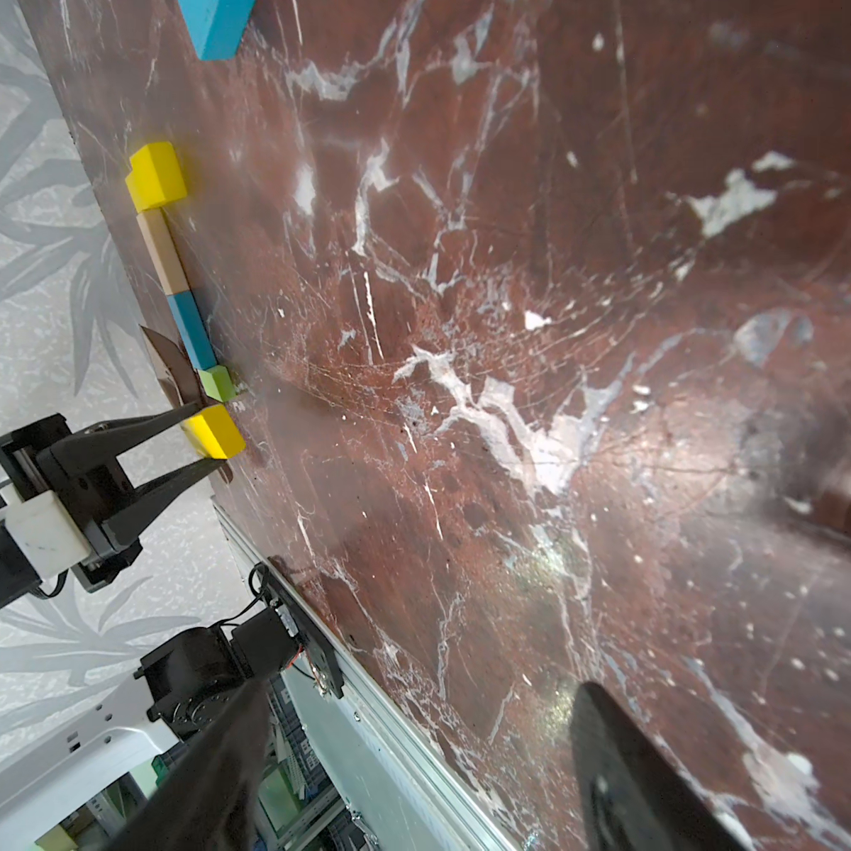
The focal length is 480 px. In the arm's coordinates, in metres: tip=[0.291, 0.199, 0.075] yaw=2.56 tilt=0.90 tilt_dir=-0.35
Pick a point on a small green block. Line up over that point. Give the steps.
Small green block: pixel (218, 385)
Spot straight below the gripper: (619, 524)
Gap right in the image ≈ -0.326 m
Gap up in the image ≈ -0.114 m (measured in the arm's xy plane; from this camera angle, the point appears above the landing spot)
Image right, in the arm's axes = (cos(yaw), sin(yaw)) = (cos(2.56), sin(2.56)) = (-0.836, 0.549)
Image up, in the arm's axes = (-sin(yaw), cos(yaw)) = (-0.549, -0.836)
Move = gap right × image right + gap up × image up = -0.326 × (-0.836, 0.549) + (-0.114) × (-0.549, -0.836) = (0.335, -0.084) m
Target = tip + move = (0.291, 0.199) + (0.335, -0.084) = (0.626, 0.115) m
Length of the move = √(0.335² + (-0.084)²) = 0.345 m
Already lined up (within 0.02 m)? 0.345 ≥ 0.02, so no
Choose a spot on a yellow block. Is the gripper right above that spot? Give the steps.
Yellow block: pixel (157, 184)
Spot straight below the gripper: (619, 524)
Gap right in the image ≈ -0.322 m
Gap up in the image ≈ 0.030 m
Image right, in the arm's axes = (cos(yaw), sin(yaw)) = (cos(2.56), sin(2.56)) = (-0.836, 0.549)
Image up, in the arm's axes = (-sin(yaw), cos(yaw)) = (-0.549, -0.836)
Move = gap right × image right + gap up × image up = -0.322 × (-0.836, 0.549) + 0.030 × (-0.549, -0.836) = (0.253, -0.202) m
Target = tip + move = (0.291, 0.199) + (0.253, -0.202) = (0.544, -0.003) m
Length of the move = √(0.253² + (-0.202)²) = 0.324 m
Lined up (within 0.02 m)? 0.324 ≥ 0.02, so no
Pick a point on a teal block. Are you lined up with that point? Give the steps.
Teal block: pixel (189, 323)
Spot straight below the gripper: (619, 524)
Gap right in the image ≈ -0.365 m
Gap up in the image ≈ -0.077 m (measured in the arm's xy plane; from this camera angle, the point appears above the landing spot)
Image right, in the arm's axes = (cos(yaw), sin(yaw)) = (cos(2.56), sin(2.56)) = (-0.836, 0.549)
Image up, in the arm's axes = (-sin(yaw), cos(yaw)) = (-0.549, -0.836)
Move = gap right × image right + gap up × image up = -0.365 × (-0.836, 0.549) + (-0.077) × (-0.549, -0.836) = (0.347, -0.136) m
Target = tip + move = (0.291, 0.199) + (0.347, -0.136) = (0.638, 0.063) m
Length of the move = √(0.347² + (-0.136)²) = 0.373 m
Lined up (within 0.02 m)? 0.373 ≥ 0.02, so no
